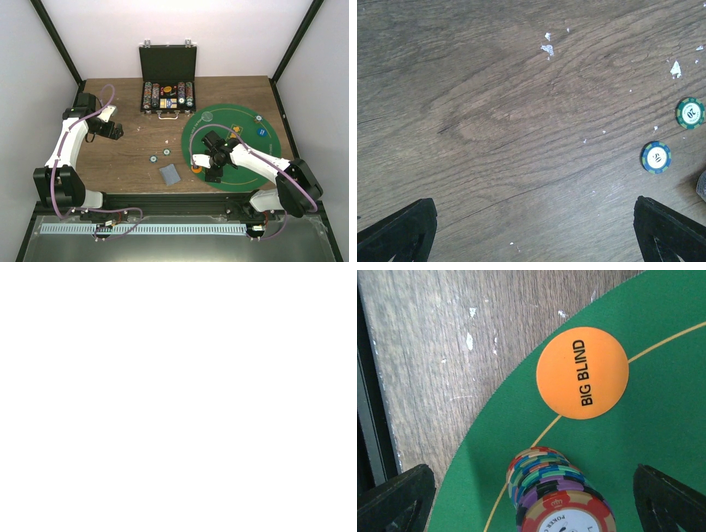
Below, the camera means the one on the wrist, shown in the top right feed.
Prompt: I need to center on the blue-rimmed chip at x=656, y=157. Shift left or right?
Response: right

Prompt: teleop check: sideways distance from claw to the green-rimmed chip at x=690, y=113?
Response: 0.197 m to the right

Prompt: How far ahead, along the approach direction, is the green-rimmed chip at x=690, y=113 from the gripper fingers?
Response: 0.181 m

